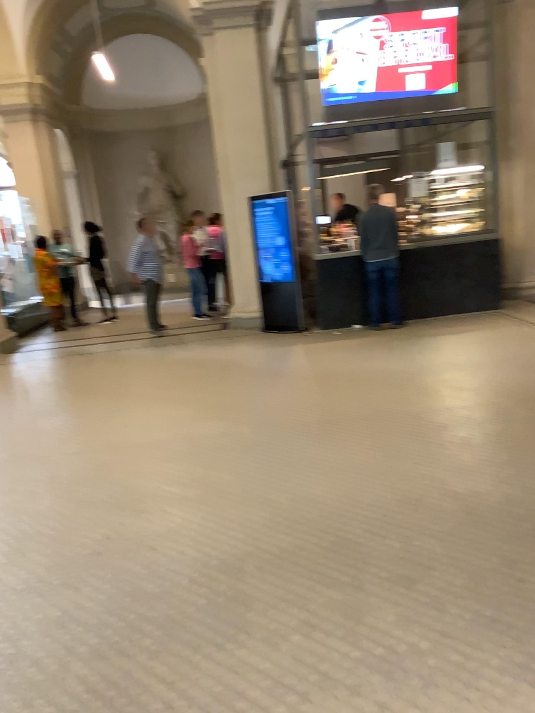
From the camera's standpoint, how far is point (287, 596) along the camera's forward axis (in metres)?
2.36

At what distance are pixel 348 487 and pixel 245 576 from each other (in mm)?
921

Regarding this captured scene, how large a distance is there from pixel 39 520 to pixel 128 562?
2.65ft

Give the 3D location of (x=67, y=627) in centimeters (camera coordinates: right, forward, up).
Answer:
(-79, 231, -106)

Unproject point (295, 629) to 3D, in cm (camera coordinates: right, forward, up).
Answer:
(10, 216, -100)

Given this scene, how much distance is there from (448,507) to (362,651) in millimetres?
1088

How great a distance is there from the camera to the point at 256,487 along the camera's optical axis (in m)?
3.34

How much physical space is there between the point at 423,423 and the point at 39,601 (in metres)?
2.62

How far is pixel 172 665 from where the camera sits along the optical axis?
2.05 metres

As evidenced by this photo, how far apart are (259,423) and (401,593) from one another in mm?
2203

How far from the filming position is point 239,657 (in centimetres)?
206

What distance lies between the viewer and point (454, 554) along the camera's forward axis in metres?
2.52

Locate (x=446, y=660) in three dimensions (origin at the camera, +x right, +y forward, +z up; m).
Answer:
(0.58, 1.95, -1.01)

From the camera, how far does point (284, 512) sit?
303 centimetres

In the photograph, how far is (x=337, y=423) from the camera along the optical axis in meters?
4.23

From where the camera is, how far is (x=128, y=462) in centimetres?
392

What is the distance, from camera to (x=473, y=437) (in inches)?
147
